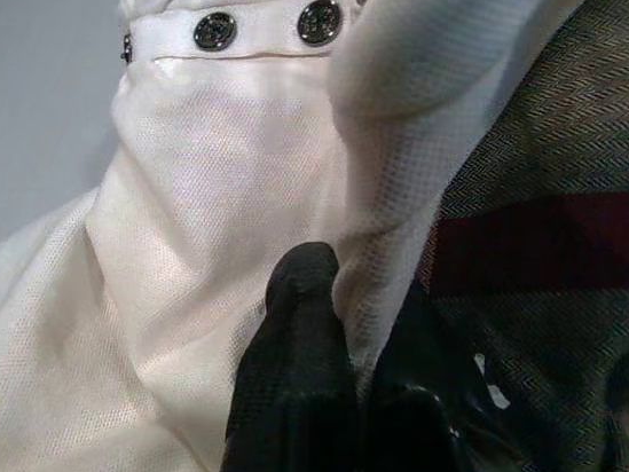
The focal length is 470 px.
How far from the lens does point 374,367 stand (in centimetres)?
6.1

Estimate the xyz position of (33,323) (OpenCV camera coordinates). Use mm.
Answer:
(-69, 22, 112)

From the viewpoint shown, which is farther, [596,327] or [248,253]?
[248,253]

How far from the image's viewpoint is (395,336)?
0.202 ft

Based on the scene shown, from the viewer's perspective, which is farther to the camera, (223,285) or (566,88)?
(223,285)

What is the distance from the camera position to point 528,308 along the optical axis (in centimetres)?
7.9

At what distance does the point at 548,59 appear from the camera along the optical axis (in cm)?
7.7

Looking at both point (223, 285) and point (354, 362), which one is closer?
point (354, 362)

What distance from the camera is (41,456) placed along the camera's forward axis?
10.1 centimetres

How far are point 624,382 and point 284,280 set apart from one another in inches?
2.34

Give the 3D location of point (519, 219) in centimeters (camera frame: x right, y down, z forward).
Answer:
(3.6, -0.3, 8.2)

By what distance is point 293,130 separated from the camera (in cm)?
10.6

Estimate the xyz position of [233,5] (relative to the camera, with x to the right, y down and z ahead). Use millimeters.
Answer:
(-22, -61, 121)

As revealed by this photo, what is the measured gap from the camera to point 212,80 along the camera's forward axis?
0.378 ft

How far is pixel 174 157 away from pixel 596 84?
8.8cm

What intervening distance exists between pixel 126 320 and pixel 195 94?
0.189 ft

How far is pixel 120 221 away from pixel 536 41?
0.320ft

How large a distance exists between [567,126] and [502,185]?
1.4cm

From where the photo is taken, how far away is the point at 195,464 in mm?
99

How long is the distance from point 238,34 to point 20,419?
10.5 cm

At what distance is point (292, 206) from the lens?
10.1 centimetres
